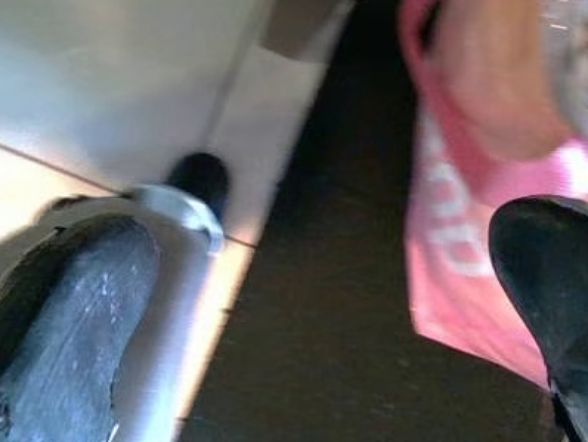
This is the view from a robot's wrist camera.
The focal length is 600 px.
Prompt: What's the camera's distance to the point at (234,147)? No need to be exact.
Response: 24 in

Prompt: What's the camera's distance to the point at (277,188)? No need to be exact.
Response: 24 in

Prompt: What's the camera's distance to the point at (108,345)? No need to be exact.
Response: 3 in

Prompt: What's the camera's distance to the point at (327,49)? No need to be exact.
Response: 23 in

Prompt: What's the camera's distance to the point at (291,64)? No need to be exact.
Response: 24 in

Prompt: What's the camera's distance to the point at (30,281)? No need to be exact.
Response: 3 in

